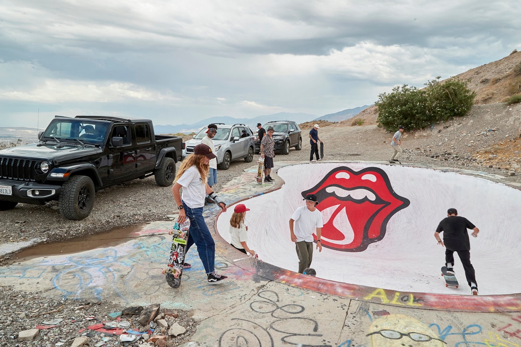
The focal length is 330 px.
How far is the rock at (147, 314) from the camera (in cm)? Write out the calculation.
Endpoints: (159, 303), (141, 324)
Physical size ≈ 29.9 cm
Apparent size = √((159 − 141)² + (324 − 303)²) = 28 px
Distance = focal length × physical size / apparent size = 330 × 29.9 / 28 = 352.4 cm
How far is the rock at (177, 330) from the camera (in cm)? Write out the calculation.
Endpoints: (168, 330), (186, 330)
Physical size ≈ 17.9 cm
Apparent size = 186 − 168 = 18 px
Distance = focal length × physical size / apparent size = 330 × 17.9 / 18 = 328.2 cm
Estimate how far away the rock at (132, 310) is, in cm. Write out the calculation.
Endpoints: (121, 311), (143, 309)
Physical size ≈ 24.5 cm
Apparent size = √((143 − 121)² + (311 − 309)²) = 22 px
Distance = focal length × physical size / apparent size = 330 × 24.5 / 22 = 367.5 cm
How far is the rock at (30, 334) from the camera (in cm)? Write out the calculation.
Endpoints: (18, 337), (38, 332)
Physical size ≈ 20.0 cm
Apparent size = √((38 − 18)² + (337 − 332)²) = 21 px
Distance = focal length × physical size / apparent size = 330 × 20.0 / 21 = 314.3 cm
